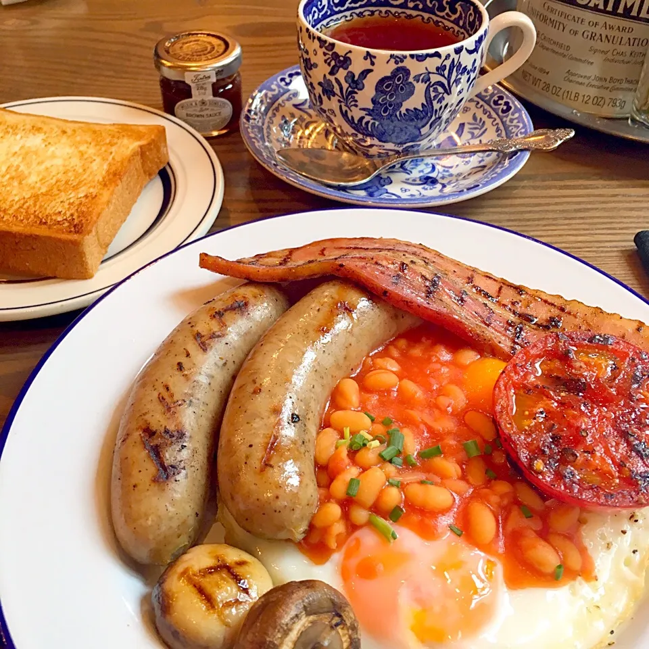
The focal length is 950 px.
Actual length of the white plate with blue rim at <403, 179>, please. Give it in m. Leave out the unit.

0.139

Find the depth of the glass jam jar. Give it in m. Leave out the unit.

0.463

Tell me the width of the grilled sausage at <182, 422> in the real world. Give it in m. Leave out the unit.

0.032

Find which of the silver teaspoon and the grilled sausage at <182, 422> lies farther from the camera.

silver teaspoon

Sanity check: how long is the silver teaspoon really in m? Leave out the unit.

0.134

